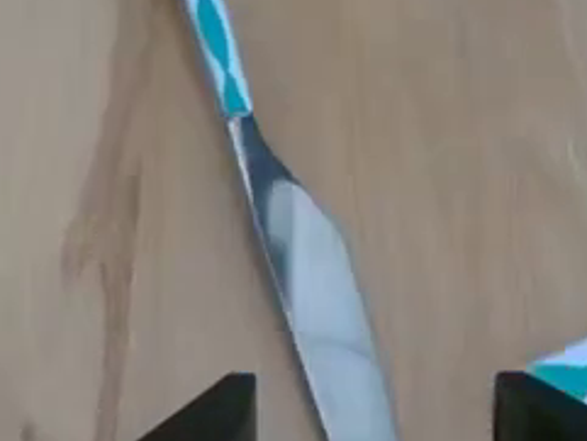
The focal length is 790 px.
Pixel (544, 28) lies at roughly 233 millimeters from the camera.
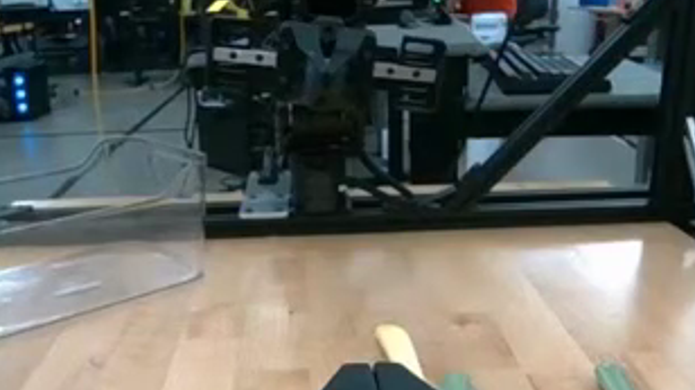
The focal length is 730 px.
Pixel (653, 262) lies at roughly 652 millimeters from the camera.
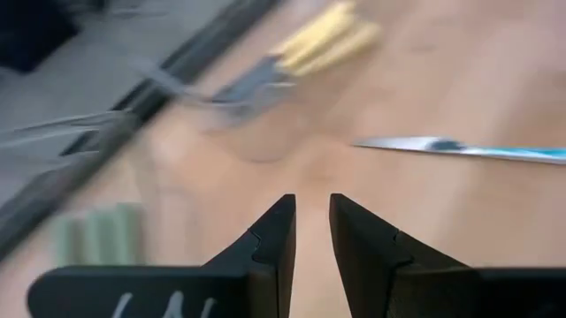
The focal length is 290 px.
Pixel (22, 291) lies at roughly 253 millimeters from the camera.
